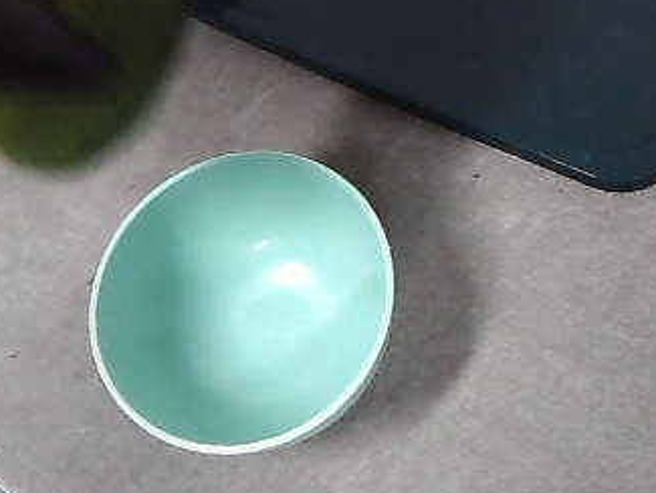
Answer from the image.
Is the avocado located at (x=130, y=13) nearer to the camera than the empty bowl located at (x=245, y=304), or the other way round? The avocado
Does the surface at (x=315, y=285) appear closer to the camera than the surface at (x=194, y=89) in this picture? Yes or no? Yes
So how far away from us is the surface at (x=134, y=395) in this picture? Roughly 33.4 cm
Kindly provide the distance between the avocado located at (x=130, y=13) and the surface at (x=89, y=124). Roughly 3.0 cm
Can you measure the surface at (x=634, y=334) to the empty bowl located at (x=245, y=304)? Roughly 15.6 cm
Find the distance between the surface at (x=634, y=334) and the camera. Roughly 35.2 cm
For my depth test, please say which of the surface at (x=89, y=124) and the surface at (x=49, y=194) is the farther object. The surface at (x=49, y=194)
